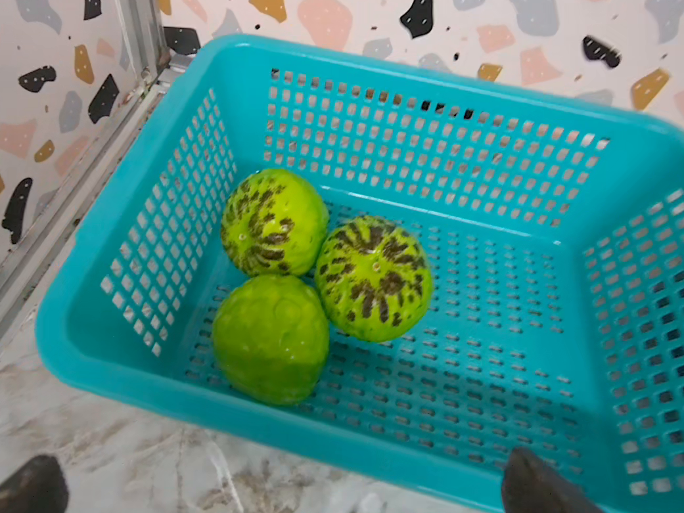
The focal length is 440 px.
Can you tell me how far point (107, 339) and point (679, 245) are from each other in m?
0.341

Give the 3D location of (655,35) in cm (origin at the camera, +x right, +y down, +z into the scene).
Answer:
(26.5, -17.9, 40.8)

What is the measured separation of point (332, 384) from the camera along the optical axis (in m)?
0.295

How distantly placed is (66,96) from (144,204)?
24.3cm

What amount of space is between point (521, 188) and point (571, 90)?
0.161 m

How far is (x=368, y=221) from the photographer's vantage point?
281 mm

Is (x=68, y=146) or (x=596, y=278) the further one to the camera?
(x=68, y=146)

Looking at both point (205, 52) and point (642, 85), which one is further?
point (642, 85)

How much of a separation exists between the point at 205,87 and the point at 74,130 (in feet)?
0.699

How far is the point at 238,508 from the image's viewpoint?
24.7cm

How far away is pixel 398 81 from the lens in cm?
31.4

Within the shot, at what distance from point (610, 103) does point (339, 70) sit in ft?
0.987

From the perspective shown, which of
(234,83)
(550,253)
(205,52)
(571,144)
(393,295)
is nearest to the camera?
(393,295)

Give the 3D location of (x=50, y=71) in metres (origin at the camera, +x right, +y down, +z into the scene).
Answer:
(-0.266, -0.158, 0.361)

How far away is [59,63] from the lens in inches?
14.48

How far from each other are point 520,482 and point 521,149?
0.944ft

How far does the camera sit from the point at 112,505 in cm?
23.5

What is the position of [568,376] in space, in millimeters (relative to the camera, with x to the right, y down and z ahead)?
(149, 74, 328)

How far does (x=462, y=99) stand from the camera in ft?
1.047

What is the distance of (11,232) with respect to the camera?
0.354 m

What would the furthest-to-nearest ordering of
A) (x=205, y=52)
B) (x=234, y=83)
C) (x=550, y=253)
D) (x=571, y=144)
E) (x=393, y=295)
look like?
(x=550, y=253)
(x=571, y=144)
(x=234, y=83)
(x=205, y=52)
(x=393, y=295)

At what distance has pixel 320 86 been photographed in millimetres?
317

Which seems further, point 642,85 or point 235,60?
point 642,85
